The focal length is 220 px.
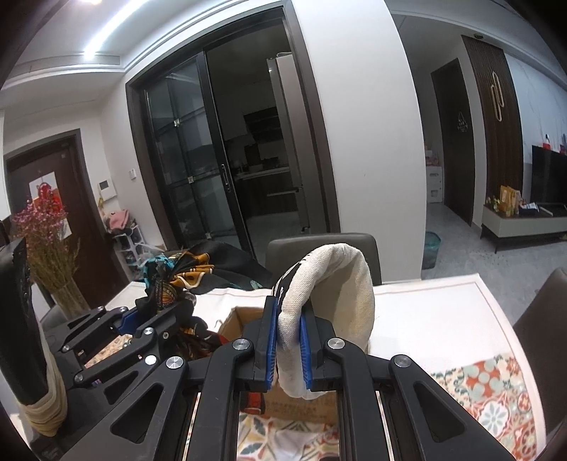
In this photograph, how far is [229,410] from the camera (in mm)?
46

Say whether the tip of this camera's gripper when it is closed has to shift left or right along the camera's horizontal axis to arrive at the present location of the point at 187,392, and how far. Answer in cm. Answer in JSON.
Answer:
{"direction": "left", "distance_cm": 3.8}

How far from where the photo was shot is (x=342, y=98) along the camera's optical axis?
3.304 feet

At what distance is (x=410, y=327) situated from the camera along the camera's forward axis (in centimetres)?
40.7

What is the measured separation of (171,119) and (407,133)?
170.5 centimetres

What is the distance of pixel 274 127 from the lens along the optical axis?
3126mm

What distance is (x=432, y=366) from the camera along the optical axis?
0.302 meters

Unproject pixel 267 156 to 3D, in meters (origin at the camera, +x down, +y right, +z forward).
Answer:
(-1.499, -0.327, 3.502)

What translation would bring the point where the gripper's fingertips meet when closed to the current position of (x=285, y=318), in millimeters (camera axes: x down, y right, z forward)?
(-1, -2, -29)

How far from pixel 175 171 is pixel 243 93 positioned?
7.271 feet

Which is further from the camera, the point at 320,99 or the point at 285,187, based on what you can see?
the point at 285,187

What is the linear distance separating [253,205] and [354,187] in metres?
2.553

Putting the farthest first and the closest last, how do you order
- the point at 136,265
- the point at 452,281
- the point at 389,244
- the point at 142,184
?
1. the point at 136,265
2. the point at 142,184
3. the point at 389,244
4. the point at 452,281

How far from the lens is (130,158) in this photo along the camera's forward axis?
4.872ft

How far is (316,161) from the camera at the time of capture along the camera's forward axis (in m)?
1.359

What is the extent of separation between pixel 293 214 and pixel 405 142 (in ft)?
8.097

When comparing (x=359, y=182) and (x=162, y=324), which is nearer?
(x=162, y=324)

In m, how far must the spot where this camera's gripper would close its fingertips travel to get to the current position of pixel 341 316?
0.040

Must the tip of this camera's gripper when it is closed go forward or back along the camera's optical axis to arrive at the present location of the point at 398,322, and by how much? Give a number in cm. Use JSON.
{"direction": "forward", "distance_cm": 30.2}

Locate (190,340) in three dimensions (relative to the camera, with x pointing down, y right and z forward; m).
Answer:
(0.072, -0.072, 0.141)

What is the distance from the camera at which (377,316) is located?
468 mm

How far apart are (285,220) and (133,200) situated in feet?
7.008

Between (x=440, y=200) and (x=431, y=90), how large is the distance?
1779 millimetres

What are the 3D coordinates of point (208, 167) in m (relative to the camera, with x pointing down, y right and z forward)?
(-0.586, -0.592, 1.514)

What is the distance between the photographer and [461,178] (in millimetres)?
2092

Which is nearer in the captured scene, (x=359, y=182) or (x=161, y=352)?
(x=161, y=352)

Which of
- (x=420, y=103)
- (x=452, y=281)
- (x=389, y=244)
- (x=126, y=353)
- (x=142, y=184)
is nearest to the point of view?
(x=126, y=353)
